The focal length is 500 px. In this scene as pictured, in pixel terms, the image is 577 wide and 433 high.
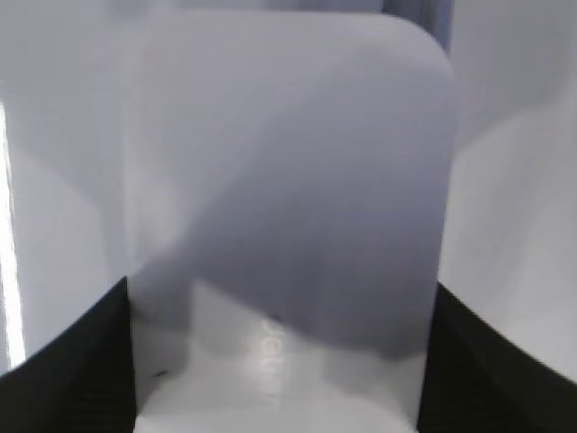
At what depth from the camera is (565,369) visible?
17.6cm

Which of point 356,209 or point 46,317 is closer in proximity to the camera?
point 356,209

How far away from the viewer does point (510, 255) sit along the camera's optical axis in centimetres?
16.6

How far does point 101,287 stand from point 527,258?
0.146 meters

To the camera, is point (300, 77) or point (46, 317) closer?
point (300, 77)

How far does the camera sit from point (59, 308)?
0.182m

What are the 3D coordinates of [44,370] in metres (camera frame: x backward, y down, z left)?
(-0.079, 0.024, 0.038)

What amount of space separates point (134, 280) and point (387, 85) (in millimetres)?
62

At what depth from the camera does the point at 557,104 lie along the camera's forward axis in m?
0.151

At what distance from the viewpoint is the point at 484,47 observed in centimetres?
14.8

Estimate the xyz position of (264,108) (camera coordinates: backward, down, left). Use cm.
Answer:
(-9.1, -2.0, 0.4)

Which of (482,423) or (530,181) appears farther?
(530,181)

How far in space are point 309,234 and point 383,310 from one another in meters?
0.022

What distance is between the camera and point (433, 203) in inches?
3.80

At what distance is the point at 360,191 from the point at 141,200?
0.042 metres

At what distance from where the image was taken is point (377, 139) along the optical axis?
9.3 centimetres

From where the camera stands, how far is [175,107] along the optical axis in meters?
0.091

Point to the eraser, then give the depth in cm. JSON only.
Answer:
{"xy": [285, 207], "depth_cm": 9.6}
